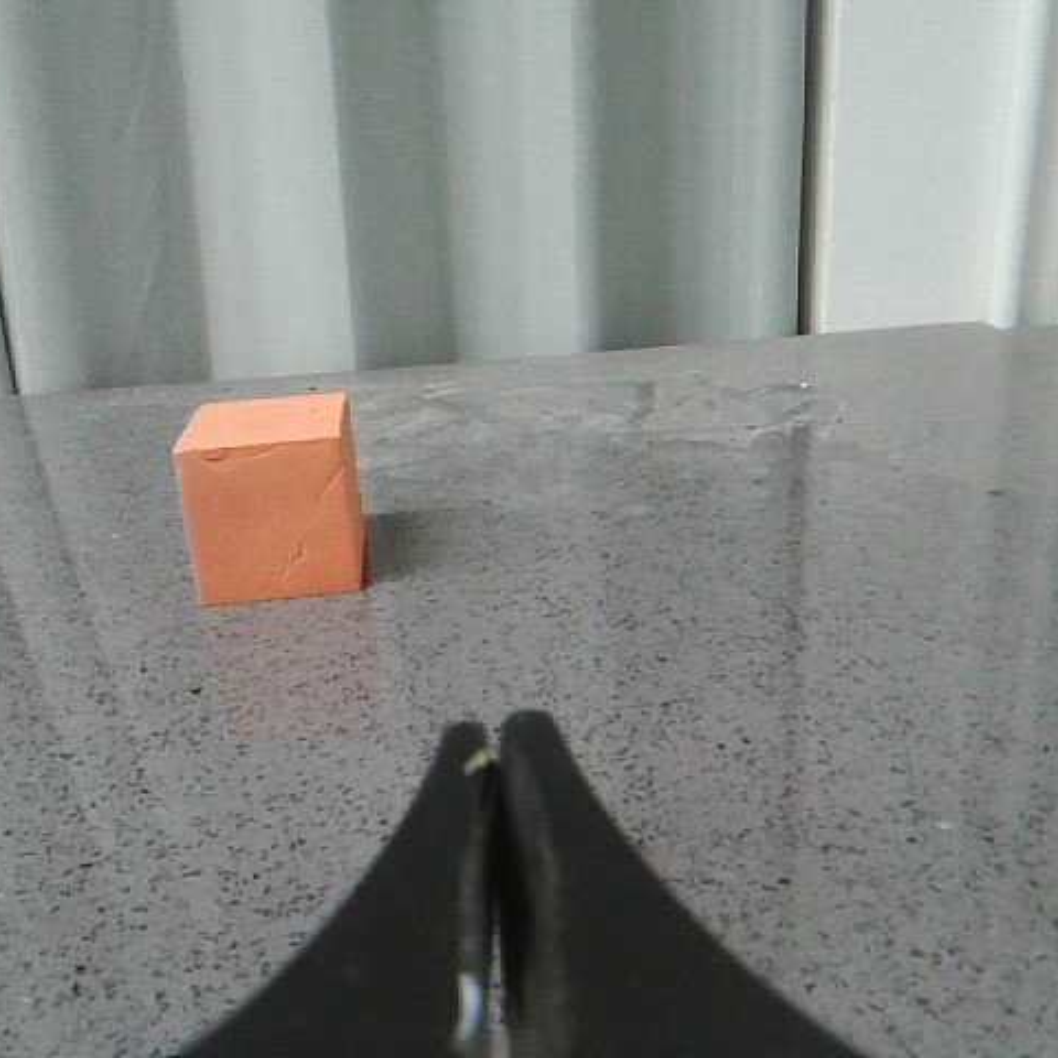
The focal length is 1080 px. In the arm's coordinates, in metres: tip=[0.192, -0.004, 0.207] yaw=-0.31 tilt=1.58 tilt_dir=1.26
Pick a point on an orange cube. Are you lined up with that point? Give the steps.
Orange cube: at (267, 468)
Spot straight below the gripper: below the picture
Error right in the picture ~ -0.091 m
Error up in the picture ~ 0.271 m
Picture right, in the arm's axes = (cos(yaw), sin(yaw)) = (cos(-0.31), sin(-0.31)) = (0.952, -0.305)
Picture up, in the arm's axes = (-sin(yaw), cos(yaw)) = (0.305, 0.952)
Move = error right * picture right + error up * picture up = -0.091 * (0.952, -0.305) + 0.271 * (0.305, 0.952) = (-0.004, 0.286) m
New position = tip + move = (0.192, -0.004) + (-0.004, 0.286) = (0.188, 0.282) m
Distance to move = sqrt((-0.004)**2 + 0.286**2) = 0.286 m
Lined up (within 0.02 m)? 0.286 >= 0.02, so no
